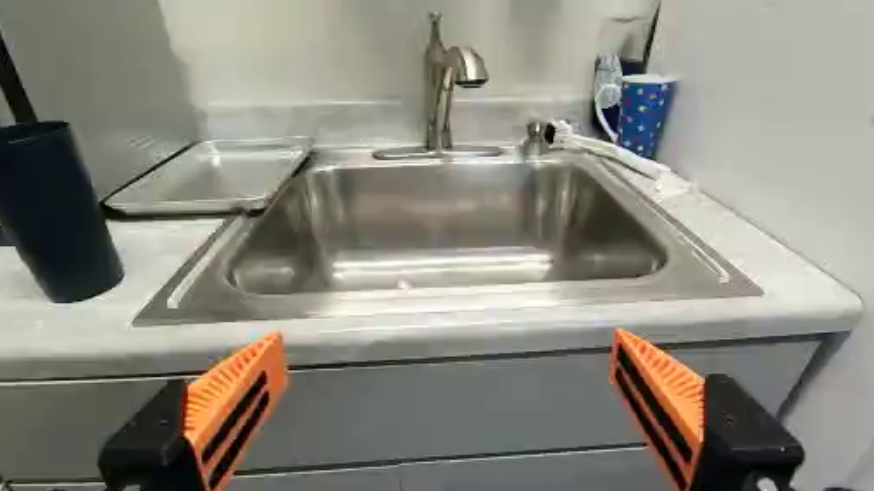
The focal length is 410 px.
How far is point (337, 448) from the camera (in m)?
0.455
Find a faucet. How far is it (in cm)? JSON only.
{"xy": [454, 68], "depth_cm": 58.5}
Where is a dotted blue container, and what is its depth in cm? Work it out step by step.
Position in the image: (645, 93)
Endpoints: (621, 104), (665, 119)
Apparent span = sqrt((665 - 621)**2 + (119 - 104)**2) = 46 px
True span ~ 8.3 cm
Depth = focal length * true span / apparent span = 410 * 8.3 / 46 = 74.0 cm
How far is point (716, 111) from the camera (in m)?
0.629
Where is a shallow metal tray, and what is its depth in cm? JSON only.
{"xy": [219, 176], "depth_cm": 72.8}
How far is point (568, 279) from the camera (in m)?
0.774
